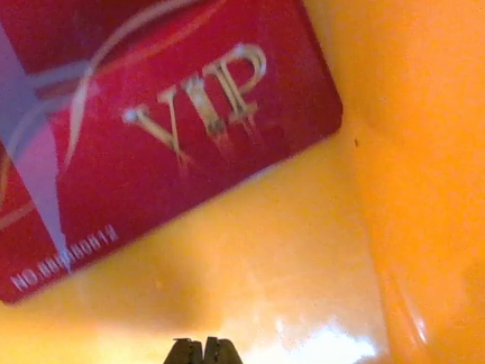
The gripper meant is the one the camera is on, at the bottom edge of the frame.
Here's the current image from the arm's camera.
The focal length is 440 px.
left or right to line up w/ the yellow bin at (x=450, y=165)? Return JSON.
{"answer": "right"}
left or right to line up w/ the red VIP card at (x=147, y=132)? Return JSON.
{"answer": "left"}
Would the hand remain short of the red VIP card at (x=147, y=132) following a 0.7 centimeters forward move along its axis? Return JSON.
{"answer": true}
